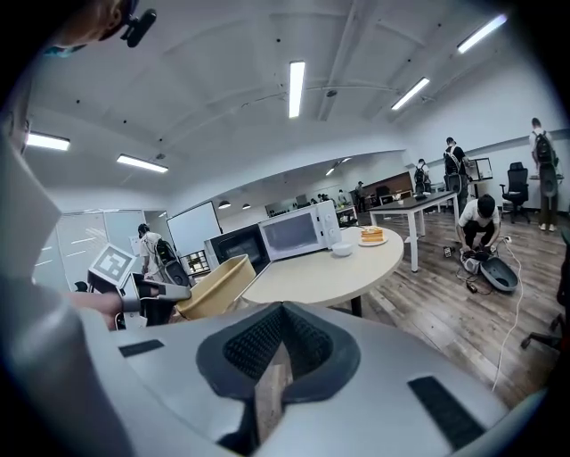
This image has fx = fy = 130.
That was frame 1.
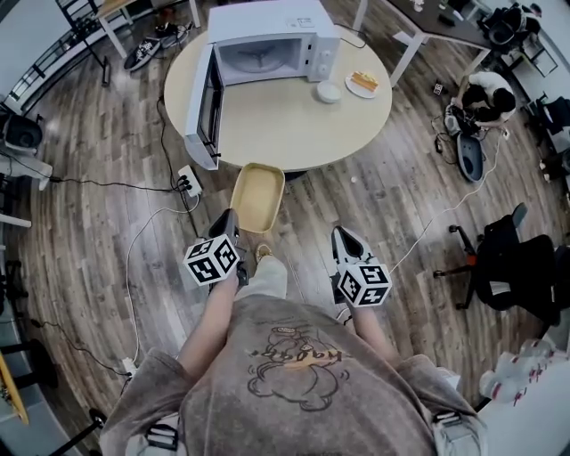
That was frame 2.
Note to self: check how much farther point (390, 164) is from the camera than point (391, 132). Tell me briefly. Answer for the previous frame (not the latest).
Around 0.56 metres, I think.
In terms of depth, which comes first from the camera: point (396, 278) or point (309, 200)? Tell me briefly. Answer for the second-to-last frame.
Point (396, 278), it seems.
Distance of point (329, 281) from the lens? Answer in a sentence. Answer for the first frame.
Point (329, 281) sits about 0.41 metres away.
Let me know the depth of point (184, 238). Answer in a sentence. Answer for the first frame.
It's roughly 2.33 metres from the lens.
